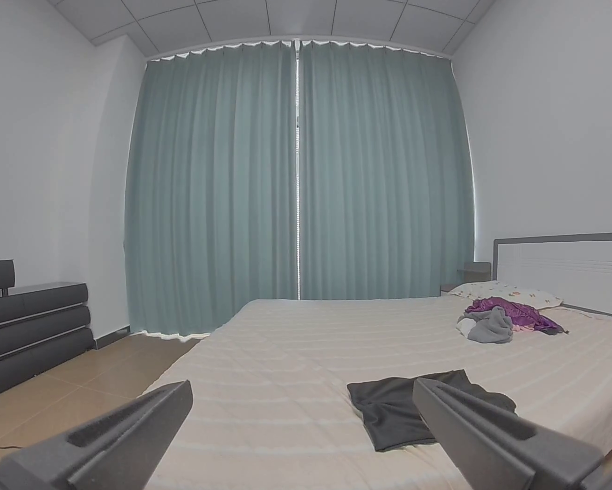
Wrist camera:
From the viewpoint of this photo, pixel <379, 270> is 201.3 cm away.
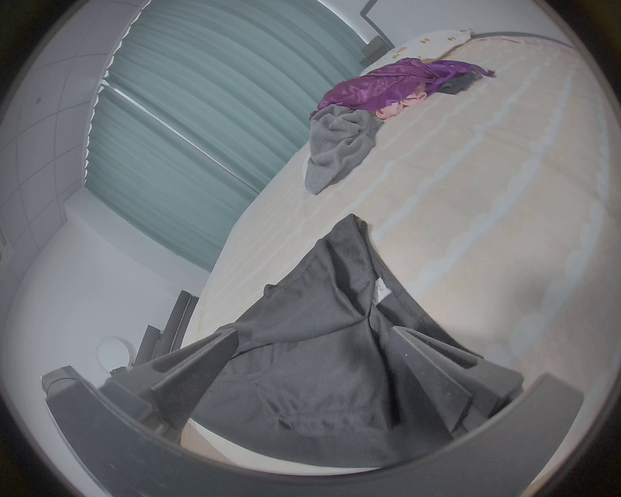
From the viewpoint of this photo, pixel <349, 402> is 9.1 cm away.
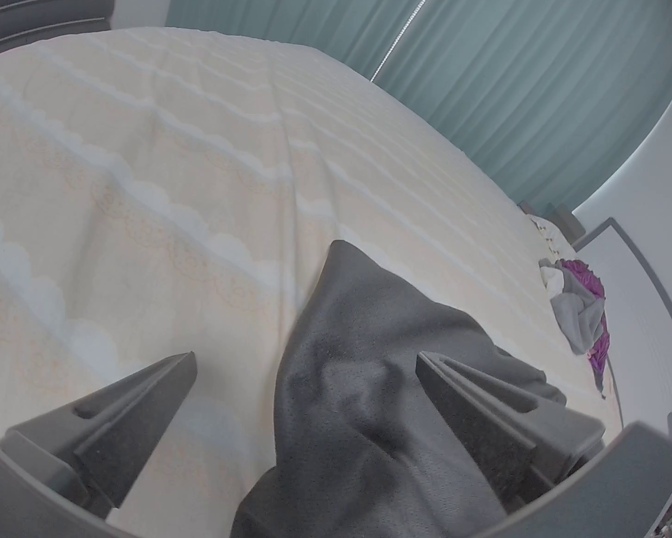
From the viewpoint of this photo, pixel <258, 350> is 10.1 cm away.
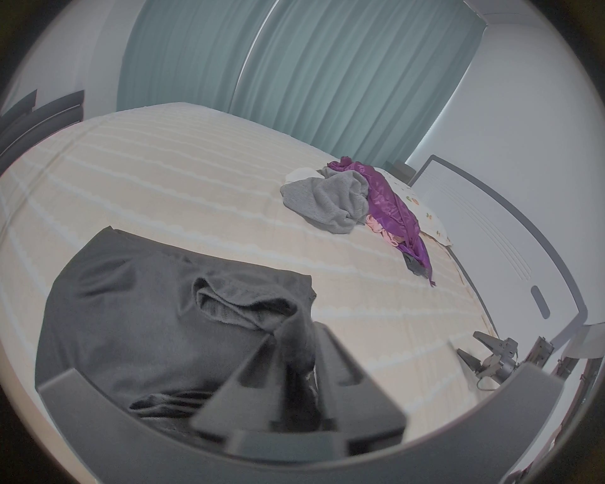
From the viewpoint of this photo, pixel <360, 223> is 44.3 cm away.
